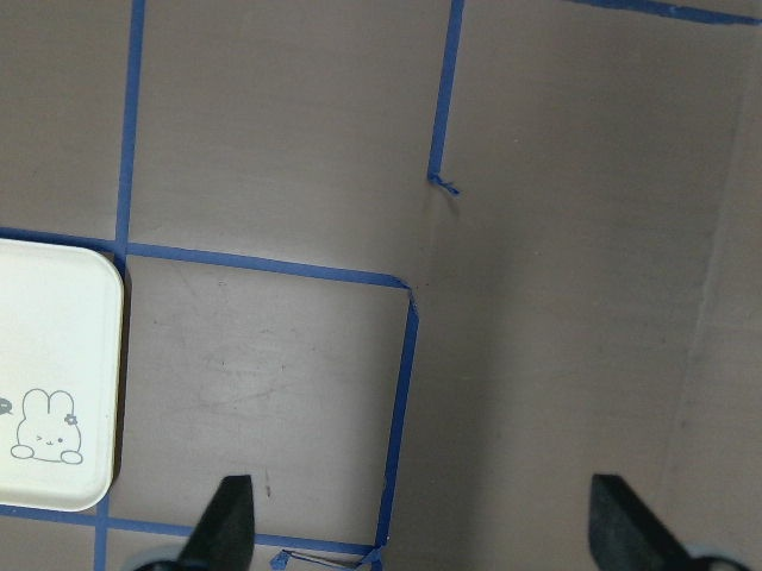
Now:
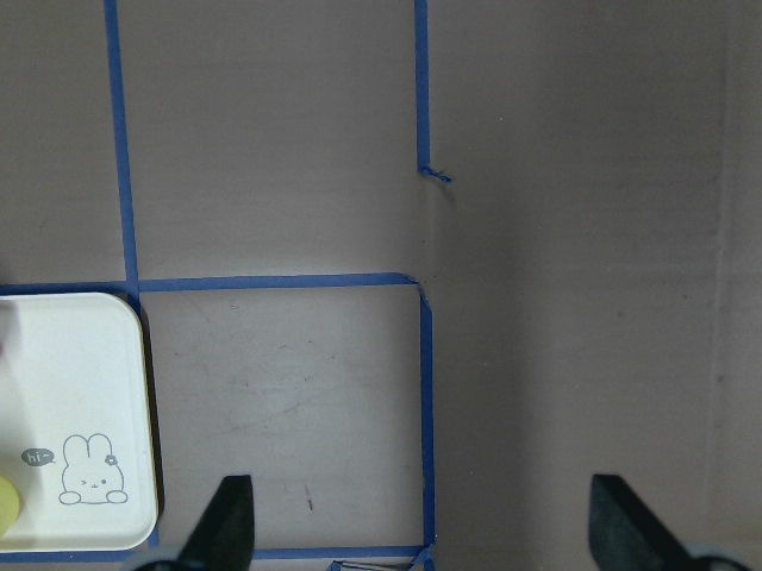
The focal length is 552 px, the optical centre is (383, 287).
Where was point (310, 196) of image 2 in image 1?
[316, 186]
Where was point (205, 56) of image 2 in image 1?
[232, 27]
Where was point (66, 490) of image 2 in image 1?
[19, 443]
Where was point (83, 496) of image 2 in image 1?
[37, 452]
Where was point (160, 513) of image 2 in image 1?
[113, 479]
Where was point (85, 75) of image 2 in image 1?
[104, 24]
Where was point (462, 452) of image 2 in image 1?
[426, 460]
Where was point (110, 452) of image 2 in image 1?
[71, 411]
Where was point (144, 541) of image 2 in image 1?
[94, 506]
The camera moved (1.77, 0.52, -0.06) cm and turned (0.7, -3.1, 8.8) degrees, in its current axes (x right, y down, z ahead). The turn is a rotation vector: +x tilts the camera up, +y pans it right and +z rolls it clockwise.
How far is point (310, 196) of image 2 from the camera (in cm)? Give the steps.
Match in image 1: (316, 186)
Lens distortion: small
With the camera's turn undone = (316, 186) rotated by (-0.7, 3.1, -8.8) degrees = (332, 203)
Parallax in x = 332 - 310 = 22 px
Pixels from centre = 332 - 383 = -51 px
Depth = (focal length × move right - pixels from centre × move ahead) / parallax = (552 × 1.77 - (-51) × (-0.06)) / 22 = (977.04 - 3.06) / 22 = 973.98 / 22 = 44.3 cm
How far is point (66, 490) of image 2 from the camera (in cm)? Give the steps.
Match in image 1: (19, 443)
Lens distortion: small
With the camera's turn undone = (19, 443) rotated by (-0.7, 3.1, -8.8) degrees = (86, 495)
Parallax in x = 86 - 66 = 20 px
Pixels from centre = 86 - 383 = -297 px
Depth = (focal length × move right - pixels from centre × move ahead) / parallax = (552 × 1.77 - (-297) × (-0.06)) / 20 = (977.04 - 17.82) / 20 = 959.22 / 20 = 48.0 cm
